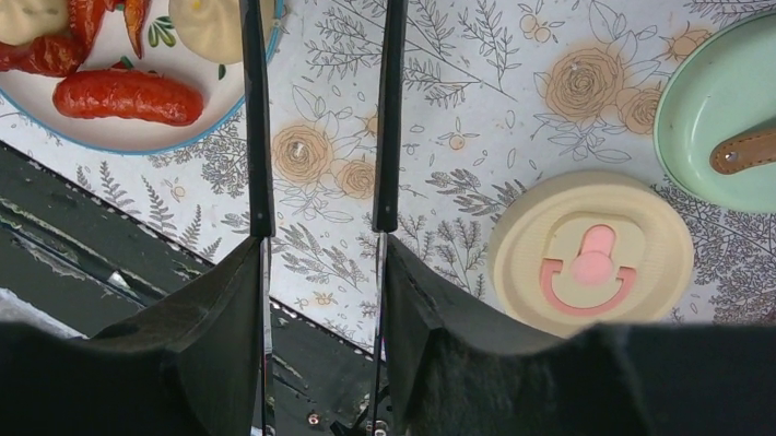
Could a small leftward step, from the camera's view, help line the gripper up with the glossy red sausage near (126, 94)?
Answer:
Yes
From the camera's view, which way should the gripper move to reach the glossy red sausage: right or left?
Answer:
Left
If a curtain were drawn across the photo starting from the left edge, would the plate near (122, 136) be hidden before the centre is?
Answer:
Yes
